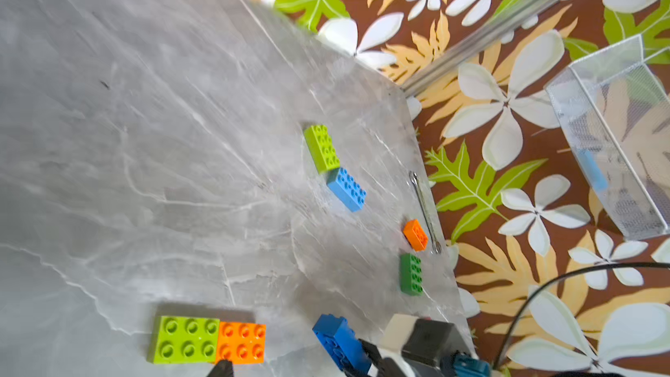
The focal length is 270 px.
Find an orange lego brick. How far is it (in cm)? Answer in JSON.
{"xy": [242, 337], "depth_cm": 24.8}
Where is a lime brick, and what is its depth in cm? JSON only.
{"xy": [183, 337], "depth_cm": 21.7}
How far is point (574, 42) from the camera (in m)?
0.530
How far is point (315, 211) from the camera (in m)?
0.384
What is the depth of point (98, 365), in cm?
19.5
